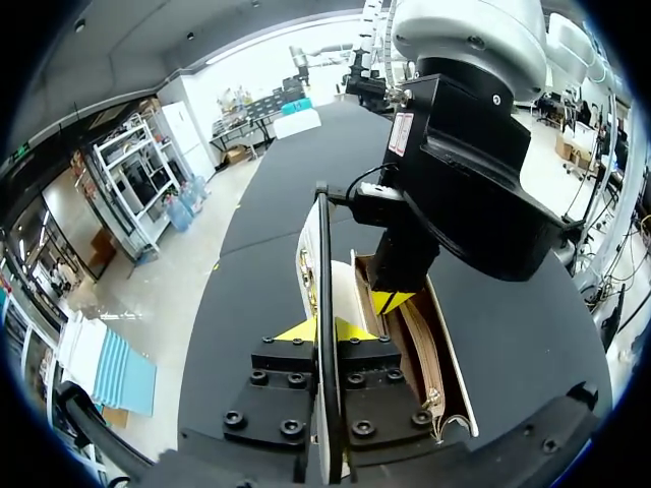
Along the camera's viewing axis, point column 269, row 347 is 3.4 inches out.
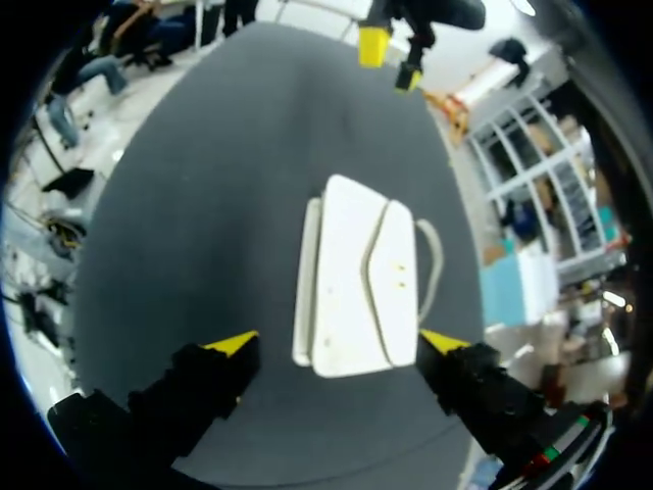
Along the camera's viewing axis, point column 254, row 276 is 8.7 inches out.
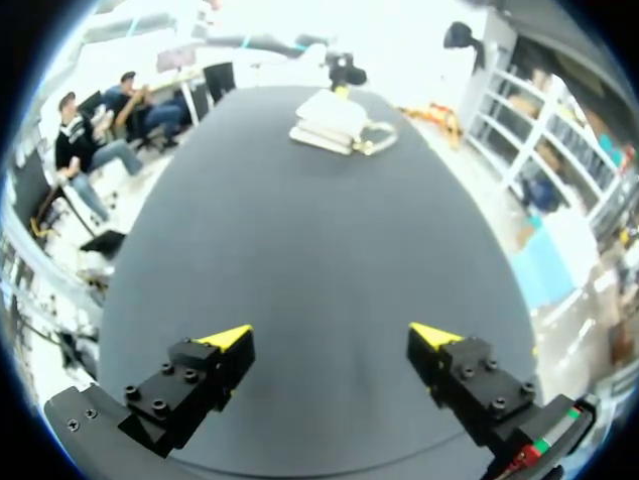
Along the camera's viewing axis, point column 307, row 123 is 15.5 inches out.
